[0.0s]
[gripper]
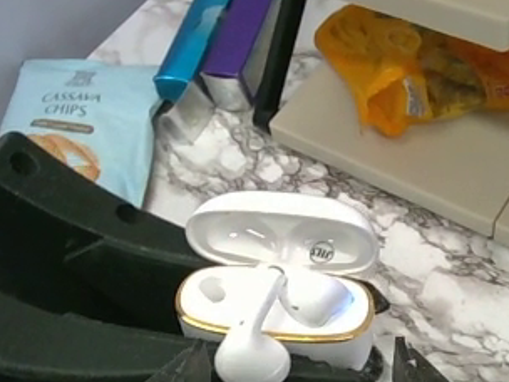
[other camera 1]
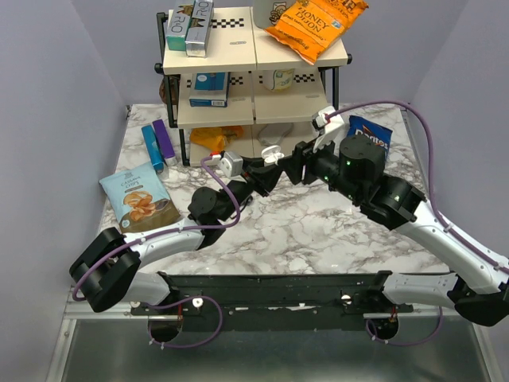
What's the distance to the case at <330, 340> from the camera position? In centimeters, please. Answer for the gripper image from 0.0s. roughly 16.6 cm
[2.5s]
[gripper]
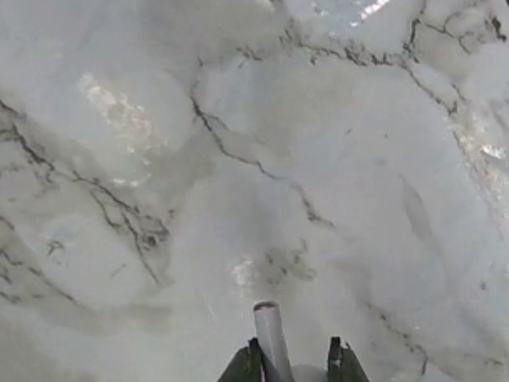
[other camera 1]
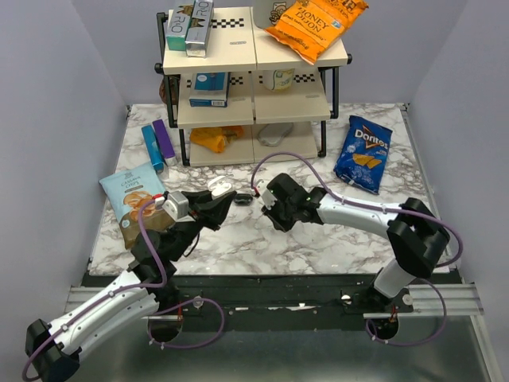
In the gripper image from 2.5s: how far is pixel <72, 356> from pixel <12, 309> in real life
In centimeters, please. roughly 2.3 cm
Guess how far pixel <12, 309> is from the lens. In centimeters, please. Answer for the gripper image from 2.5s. roughly 21.0 cm
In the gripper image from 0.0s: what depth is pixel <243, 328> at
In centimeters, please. roughly 16.2 cm
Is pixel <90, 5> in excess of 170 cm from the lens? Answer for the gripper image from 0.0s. no
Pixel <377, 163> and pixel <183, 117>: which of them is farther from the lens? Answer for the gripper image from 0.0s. pixel <183, 117>
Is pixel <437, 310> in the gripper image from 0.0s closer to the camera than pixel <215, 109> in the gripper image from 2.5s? no
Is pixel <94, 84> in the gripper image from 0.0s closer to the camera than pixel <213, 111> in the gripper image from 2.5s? no
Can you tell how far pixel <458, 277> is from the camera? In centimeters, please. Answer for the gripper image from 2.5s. roughly 19.2 cm
